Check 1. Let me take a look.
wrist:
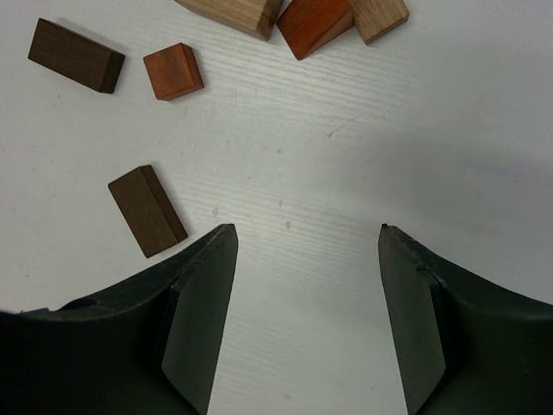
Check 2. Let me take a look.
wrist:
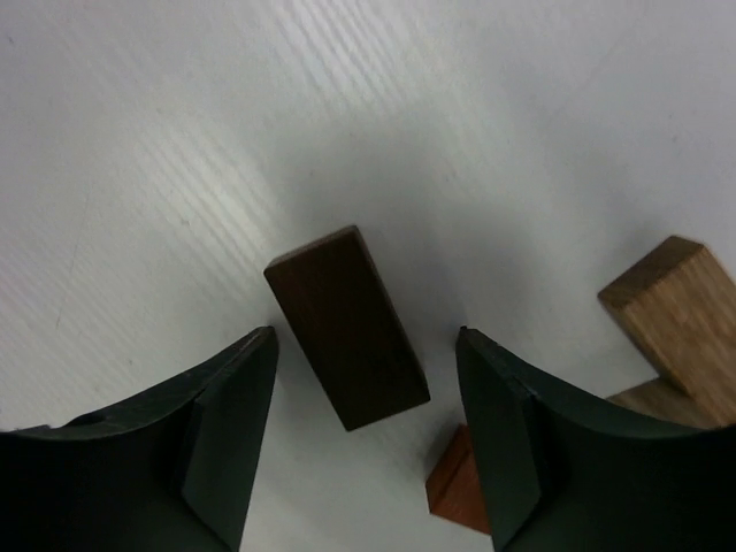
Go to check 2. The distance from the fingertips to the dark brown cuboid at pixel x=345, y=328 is 0.6 inches.
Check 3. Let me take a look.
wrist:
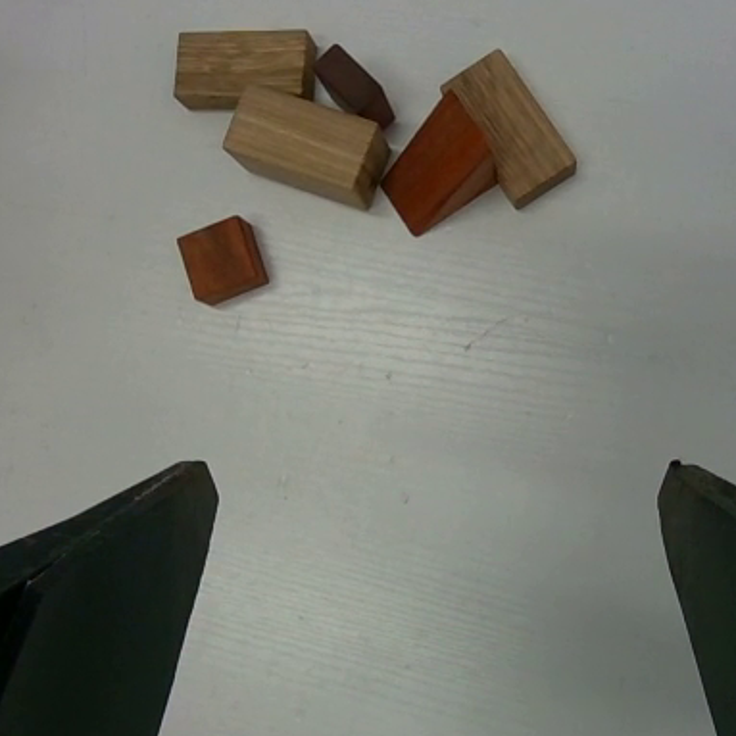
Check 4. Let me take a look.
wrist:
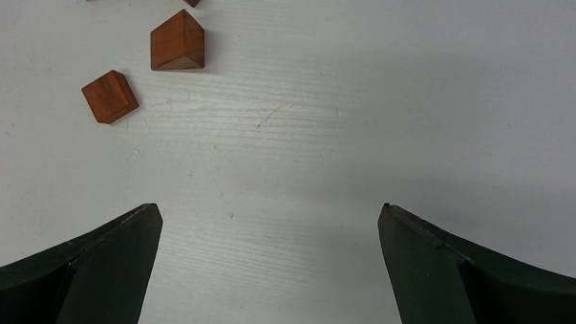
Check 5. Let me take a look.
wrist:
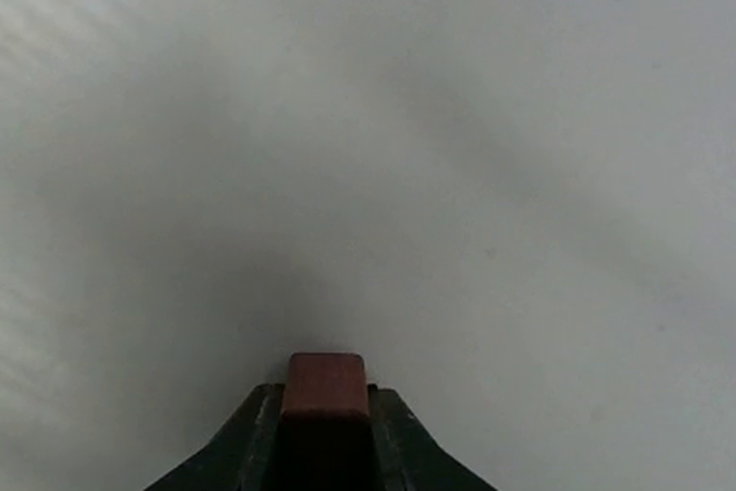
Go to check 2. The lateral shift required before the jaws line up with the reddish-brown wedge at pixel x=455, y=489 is 1.2 inches right.
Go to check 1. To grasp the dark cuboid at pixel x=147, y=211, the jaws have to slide left.
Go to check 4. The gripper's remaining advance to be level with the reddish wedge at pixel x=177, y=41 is 5.4 inches.
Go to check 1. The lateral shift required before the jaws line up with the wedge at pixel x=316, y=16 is 0.2 inches right.
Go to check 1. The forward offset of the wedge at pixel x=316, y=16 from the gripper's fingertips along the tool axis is 5.3 inches.
